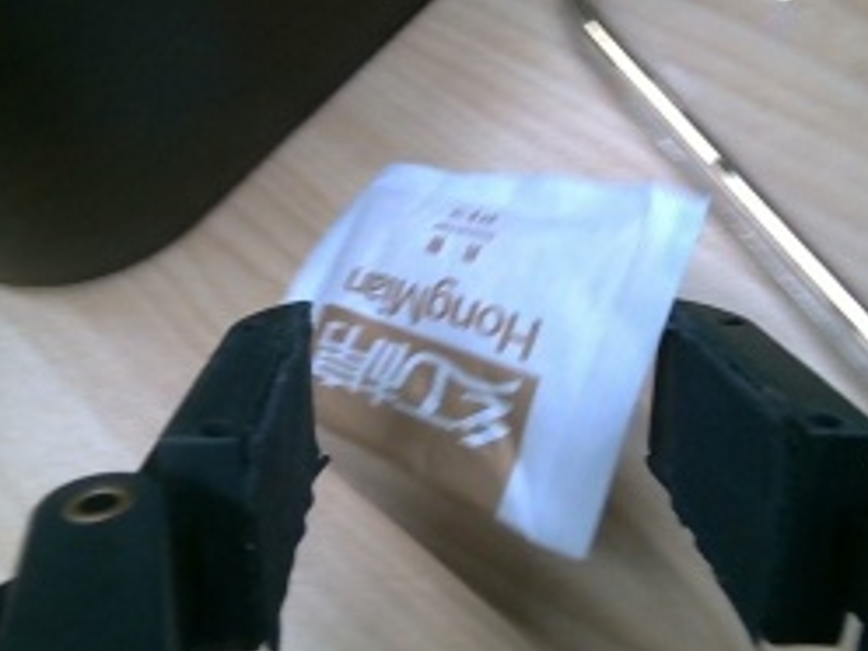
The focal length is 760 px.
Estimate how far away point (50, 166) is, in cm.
11.5
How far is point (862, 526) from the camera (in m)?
0.07
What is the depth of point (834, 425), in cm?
6.9
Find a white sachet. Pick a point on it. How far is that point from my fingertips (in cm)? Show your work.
Where the fingertips would meet: pixel (482, 348), depth ≈ 11.2 cm
White sachet: pixel (446, 288), depth ≈ 12.0 cm
Ahead = object depth - fingertip depth = 12.0 - 11.2 = 0.8 cm
Right of the fingertips ≈ -0.5 cm
Down from the fingertips ≈ -0.9 cm
Straight-line distance = sqrt(ahead^2 + right^2 + down^2) = sqrt(0.8^2 + (-0.5)^2 + (-0.9)^2) = 1.3 cm
